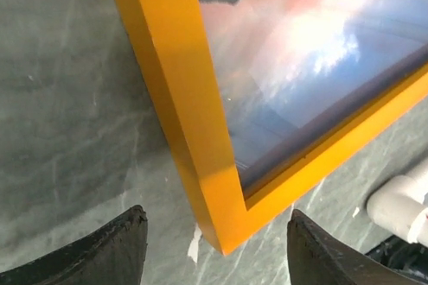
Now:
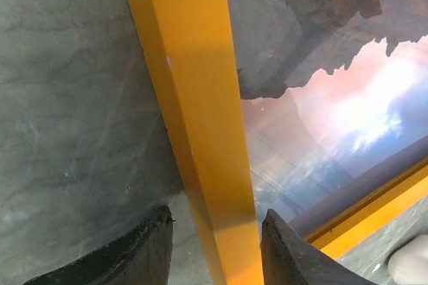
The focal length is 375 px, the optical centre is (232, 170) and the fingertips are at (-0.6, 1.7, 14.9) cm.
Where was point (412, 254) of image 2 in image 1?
[388, 193]
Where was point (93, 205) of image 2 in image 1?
[62, 116]
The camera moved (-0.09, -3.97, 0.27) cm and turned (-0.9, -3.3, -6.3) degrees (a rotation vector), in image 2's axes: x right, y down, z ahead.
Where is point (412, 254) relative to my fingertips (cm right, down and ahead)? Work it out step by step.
Same point in image 1: (388, 193)
Lens distortion: small
Without the rotation = (388, 193) rotated by (0.9, 3.3, 6.3) degrees = (410, 206)
Disparity in y = 206 - 254 = -48 px
Pixels from centre = 206 - 170 = 36 px
Depth = (focal length * move down - pixels from centre * move ahead) / disparity = (375 * (-3.97) - 36 * 0.27) / (-48) = (-1488.75 - 9.72) / (-48) = -1498.47 / (-48) = 31.2 cm
Right of the camera = (x - centre x) * depth / focal length = (412 - 232) * 31.2 / 375 = 15.0 cm
Down from the camera = (y - centre y) * depth / focal length = (254 - 170) * 31.2 / 375 = 7.0 cm
Offset = (right, down, depth) - fingertips = (15.0, 7.0, 31.2) - (-0.6, 1.7, 14.9) = (15.6, 5.3, 16.3) cm
Would closing now pinch that exact spot? no
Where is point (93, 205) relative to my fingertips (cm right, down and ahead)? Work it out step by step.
Same point in image 1: (62, 116)
Lens distortion: small
Without the rotation = (62, 116) rotated by (0.9, 3.3, 6.3) degrees = (94, 95)
Disparity in y = 95 - 205 = -110 px
Pixels from centre = 95 - 170 = -75 px
Depth = (focal length * move down - pixels from centre * move ahead) / disparity = (375 * (-3.97) - (-75) * 0.27) / (-110) = (-1488.75 - (-20.25)) / (-110) = -1468.5 / (-110) = 13.3 cm
Right of the camera = (x - centre x) * depth / focal length = (93 - 232) * 13.3 / 375 = -4.9 cm
Down from the camera = (y - centre y) * depth / focal length = (205 - 170) * 13.3 / 375 = 1.2 cm
Offset = (right, down, depth) - fingertips = (-4.9, 1.2, 13.3) - (-0.6, 1.7, 14.9) = (-4.3, -0.5, -1.6) cm
Would closing now pinch that exact spot? maybe
